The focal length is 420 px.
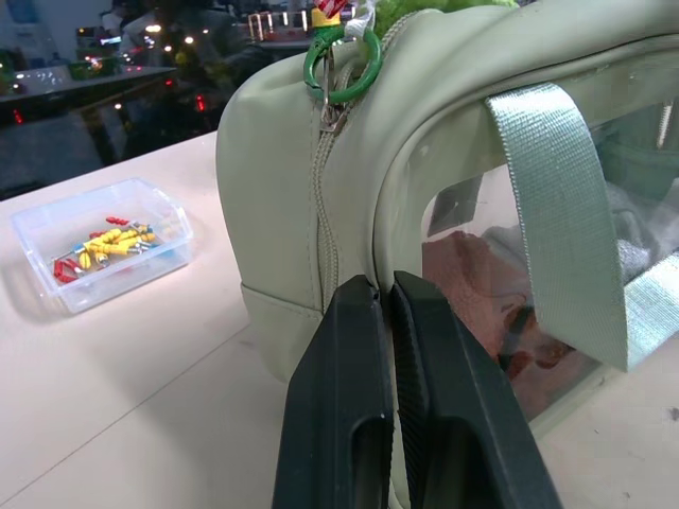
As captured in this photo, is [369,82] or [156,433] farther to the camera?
[156,433]

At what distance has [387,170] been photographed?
93mm

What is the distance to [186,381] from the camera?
24.0 cm

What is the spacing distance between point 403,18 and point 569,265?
0.079 metres

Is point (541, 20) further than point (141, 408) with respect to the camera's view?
No

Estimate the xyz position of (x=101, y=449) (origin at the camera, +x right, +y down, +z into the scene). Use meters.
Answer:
(-0.119, 0.097, 0.203)

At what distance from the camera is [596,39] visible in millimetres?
102

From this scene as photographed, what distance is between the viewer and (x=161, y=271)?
336 mm

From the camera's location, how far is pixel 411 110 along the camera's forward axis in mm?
95

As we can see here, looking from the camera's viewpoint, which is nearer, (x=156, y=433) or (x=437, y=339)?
(x=437, y=339)

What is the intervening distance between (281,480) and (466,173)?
82 millimetres

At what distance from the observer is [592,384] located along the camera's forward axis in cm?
19.8

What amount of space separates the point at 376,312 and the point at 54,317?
1.002ft

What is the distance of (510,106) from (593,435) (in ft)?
0.521

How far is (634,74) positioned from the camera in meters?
0.113

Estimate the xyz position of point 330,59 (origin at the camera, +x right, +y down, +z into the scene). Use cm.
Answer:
(-0.3, -5.9, 12.4)

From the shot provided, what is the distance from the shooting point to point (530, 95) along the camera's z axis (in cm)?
9.9
